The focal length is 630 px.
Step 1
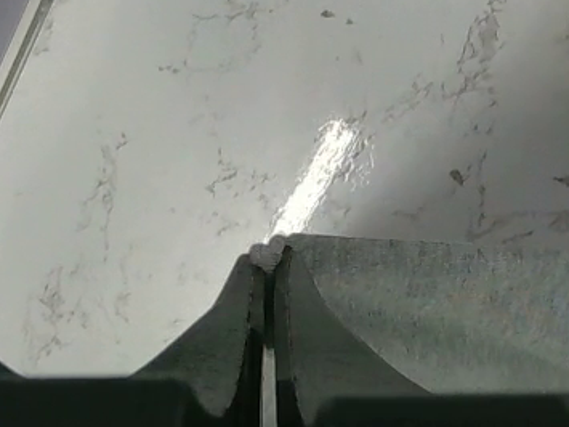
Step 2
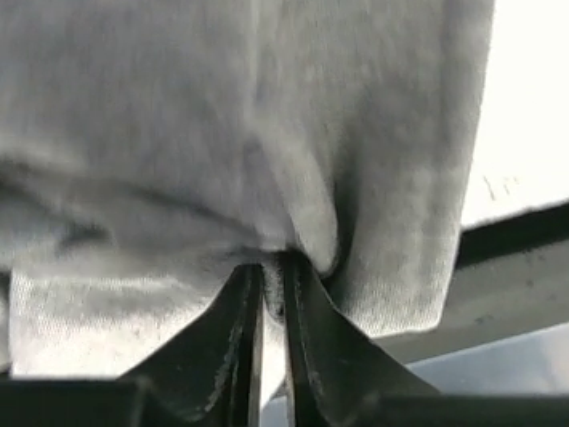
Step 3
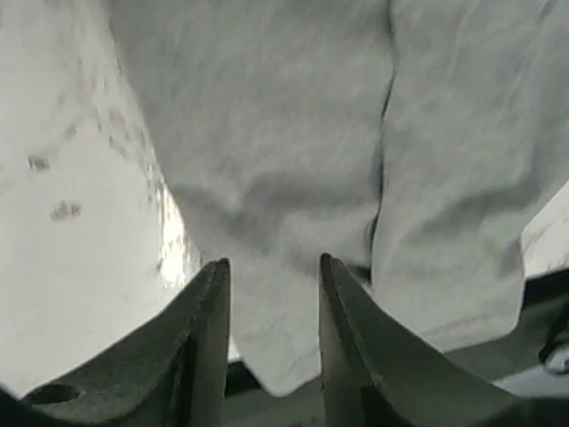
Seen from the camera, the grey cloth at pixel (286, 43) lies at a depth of 8 in.
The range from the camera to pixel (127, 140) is 8 in.
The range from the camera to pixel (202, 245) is 10 in.
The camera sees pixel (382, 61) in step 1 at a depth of 15 in.
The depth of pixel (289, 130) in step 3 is 9 in.
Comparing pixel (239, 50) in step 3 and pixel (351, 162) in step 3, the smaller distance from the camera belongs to pixel (239, 50) in step 3.
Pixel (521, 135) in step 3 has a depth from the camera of 11 in.
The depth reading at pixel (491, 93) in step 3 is 10 in.
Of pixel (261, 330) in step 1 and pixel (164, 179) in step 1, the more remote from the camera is pixel (164, 179) in step 1.
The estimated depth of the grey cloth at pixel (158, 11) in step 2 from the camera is 4 in.
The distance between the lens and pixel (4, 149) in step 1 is 17 in.
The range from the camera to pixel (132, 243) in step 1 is 17 in.
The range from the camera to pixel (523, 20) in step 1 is 14 in.
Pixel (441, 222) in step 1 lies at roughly 15 in from the camera.
